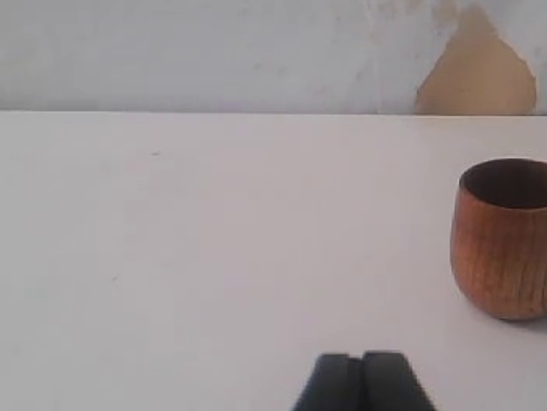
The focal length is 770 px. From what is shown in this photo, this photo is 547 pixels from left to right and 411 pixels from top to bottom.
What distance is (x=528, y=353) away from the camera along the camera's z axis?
0.416 metres

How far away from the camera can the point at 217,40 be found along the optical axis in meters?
0.730

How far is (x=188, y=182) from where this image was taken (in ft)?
2.091

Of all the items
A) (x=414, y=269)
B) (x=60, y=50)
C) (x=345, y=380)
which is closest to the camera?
(x=345, y=380)

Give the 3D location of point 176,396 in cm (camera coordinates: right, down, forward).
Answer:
(-5.0, 9.9, 41.3)

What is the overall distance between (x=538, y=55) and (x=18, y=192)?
0.459 metres

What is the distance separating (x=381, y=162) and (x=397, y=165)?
15 mm

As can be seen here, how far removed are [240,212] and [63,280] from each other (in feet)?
0.443

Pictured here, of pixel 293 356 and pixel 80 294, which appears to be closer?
pixel 293 356

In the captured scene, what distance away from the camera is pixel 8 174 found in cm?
67.5

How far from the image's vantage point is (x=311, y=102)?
2.434ft

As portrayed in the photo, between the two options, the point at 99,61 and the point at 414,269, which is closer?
the point at 414,269

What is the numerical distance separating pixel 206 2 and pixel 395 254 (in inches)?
12.94

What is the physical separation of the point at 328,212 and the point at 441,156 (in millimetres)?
134

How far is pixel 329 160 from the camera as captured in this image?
2.147 feet

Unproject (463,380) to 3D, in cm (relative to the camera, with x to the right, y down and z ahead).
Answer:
(10.0, 9.2, 40.3)

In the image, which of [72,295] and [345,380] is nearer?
[345,380]

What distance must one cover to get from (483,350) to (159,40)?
17.98 inches

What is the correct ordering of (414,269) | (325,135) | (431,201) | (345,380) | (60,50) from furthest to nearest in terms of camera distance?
(60,50) > (325,135) > (431,201) > (414,269) > (345,380)

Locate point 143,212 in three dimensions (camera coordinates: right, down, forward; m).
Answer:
(-0.098, 0.005, 0.597)

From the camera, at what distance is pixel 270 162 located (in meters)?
0.659

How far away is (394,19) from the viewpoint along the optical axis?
0.686 meters

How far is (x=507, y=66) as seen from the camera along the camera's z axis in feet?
2.251
